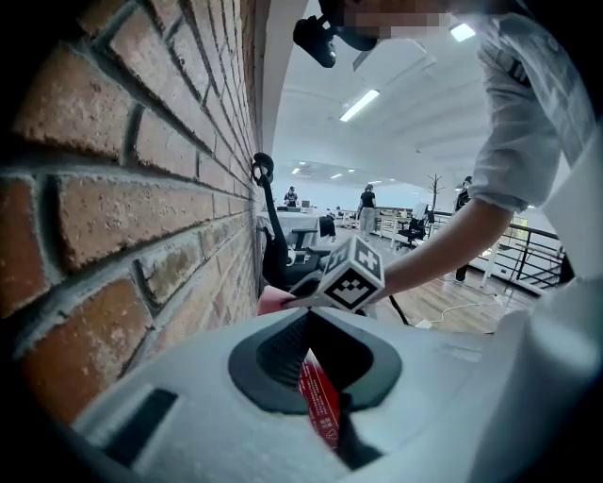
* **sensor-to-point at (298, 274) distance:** 92.7 centimetres
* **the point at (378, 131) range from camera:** 313.6 centimetres
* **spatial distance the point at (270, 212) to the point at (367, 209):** 374.4 centimetres
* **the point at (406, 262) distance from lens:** 21.2 centimetres
